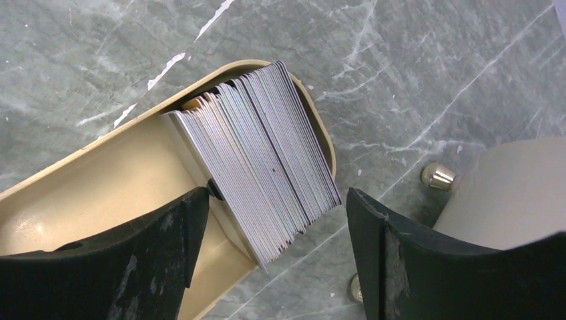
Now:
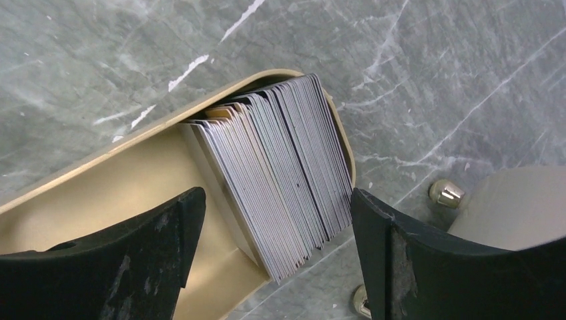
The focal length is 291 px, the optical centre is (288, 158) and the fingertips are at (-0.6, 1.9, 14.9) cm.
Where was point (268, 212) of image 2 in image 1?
[246, 197]
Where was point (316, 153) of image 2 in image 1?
[288, 137]
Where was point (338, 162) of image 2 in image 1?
[312, 145]
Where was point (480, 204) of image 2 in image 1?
[470, 184]
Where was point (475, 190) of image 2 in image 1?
[466, 171]
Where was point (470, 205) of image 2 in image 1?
[461, 186]
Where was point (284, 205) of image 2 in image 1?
[261, 190]
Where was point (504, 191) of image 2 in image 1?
[492, 169]
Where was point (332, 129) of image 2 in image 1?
[303, 113]
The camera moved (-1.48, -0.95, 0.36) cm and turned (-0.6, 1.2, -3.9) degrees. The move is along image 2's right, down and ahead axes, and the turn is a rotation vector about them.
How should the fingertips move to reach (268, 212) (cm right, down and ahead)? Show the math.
In image 1: (246, 197)
Lens distortion: small
Corrected for the turn = (246, 197) rotated by (0.6, -1.2, 3.9) degrees = (237, 191)
Parallax in x = 237 - 268 = -31 px
Pixels from centre = 237 - 288 = -51 px
Depth = (focal length * move right - pixels from centre * move ahead) / parallax = (291 * (-1.48) - (-51) * 0.36) / (-31) = (-430.68 - (-18.36)) / (-31) = -412.32 / (-31) = 13.3 cm
Right of the camera = (x - centre x) * depth / focal length = (268 - 288) * 13.3 / 291 = -0.9 cm
Down from the camera = (y - centre y) * depth / focal length = (212 - 158) * 13.3 / 291 = 2.5 cm
Offset = (right, down, depth) - fingertips = (-0.9, 2.5, 13.3) - (-0.6, 1.9, 14.9) = (-0.3, 0.6, -1.6) cm
Between the fingers? yes
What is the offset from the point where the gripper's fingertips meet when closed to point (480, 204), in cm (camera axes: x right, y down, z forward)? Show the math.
In image 1: (470, 184)
Lens distortion: small
Corrected for the turn = (470, 184) rotated by (0.6, -1.2, 3.9) degrees = (459, 193)
Parallax in x = 459 - 480 = -21 px
Pixels from centre = 459 - 288 = 171 px
Depth = (focal length * move right - pixels from centre * move ahead) / parallax = (291 * (-1.48) - 171 * 0.36) / (-21) = (-430.68 - 61.56) / (-21) = -492.24 / (-21) = 23.4 cm
Right of the camera: about 15.7 cm
Down from the camera: about 3.7 cm
Offset = (right, down, depth) - fingertips = (15.7, 3.7, 23.4) - (-0.6, 1.9, 14.9) = (16.3, 1.8, 8.5) cm
Between the fingers? no
